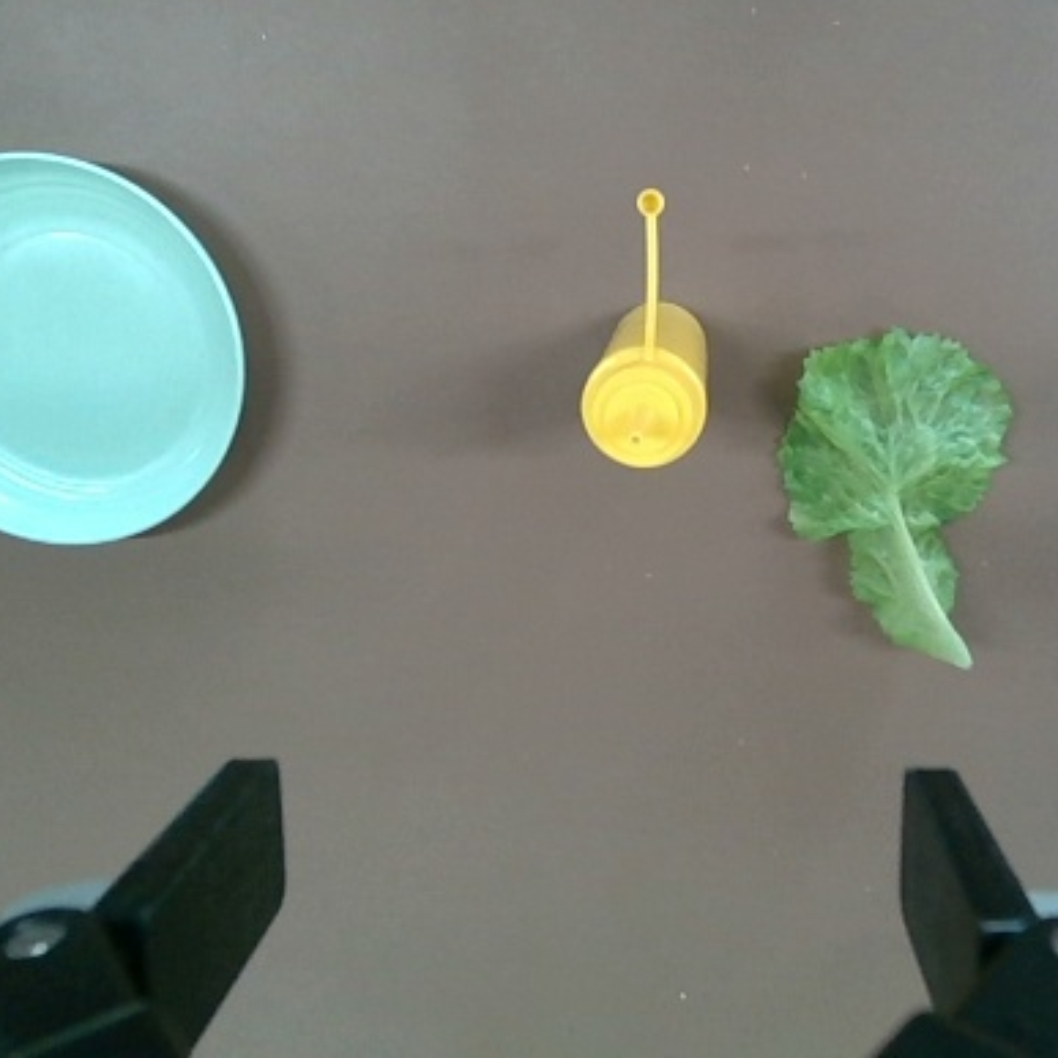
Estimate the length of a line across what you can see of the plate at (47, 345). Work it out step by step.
Actual span ≈ 19.9 cm
Edge pixels: (49, 154), (49, 542)
Span in pixels = 542 - 154 = 388 px
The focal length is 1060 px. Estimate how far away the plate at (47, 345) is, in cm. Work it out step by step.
Depth = focal length * actual span / span in pixels = 1060 * 19.9 / 388 = 54.4 cm
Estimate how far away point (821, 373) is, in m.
0.52
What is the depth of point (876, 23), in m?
0.50
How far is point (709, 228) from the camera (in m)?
0.53
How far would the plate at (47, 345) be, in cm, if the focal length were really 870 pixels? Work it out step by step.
Depth = focal length * actual span / span in pixels = 870 * 19.9 / 388 = 44.6 cm
